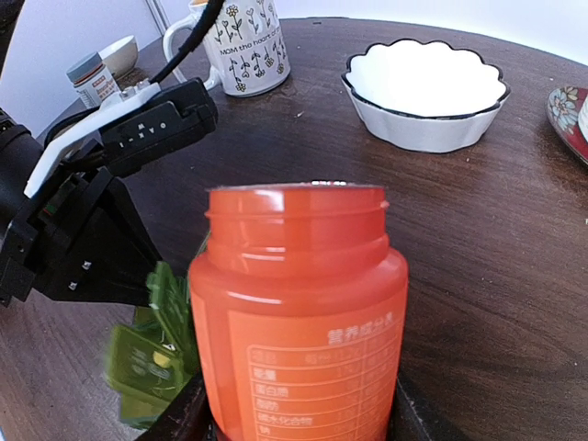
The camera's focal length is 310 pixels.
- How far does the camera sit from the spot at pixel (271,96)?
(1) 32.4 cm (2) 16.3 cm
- 1
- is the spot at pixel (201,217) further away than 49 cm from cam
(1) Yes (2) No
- 2
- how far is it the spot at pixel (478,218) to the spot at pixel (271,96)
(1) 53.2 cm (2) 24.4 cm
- 2
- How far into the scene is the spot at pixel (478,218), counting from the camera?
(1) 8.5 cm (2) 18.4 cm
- 2
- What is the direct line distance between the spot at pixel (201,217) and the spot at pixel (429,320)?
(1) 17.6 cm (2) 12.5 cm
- 1
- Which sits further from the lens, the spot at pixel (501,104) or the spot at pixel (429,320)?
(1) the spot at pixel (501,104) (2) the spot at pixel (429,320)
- 1
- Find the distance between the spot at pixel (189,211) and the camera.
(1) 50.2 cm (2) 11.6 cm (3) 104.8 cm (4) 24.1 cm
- 4
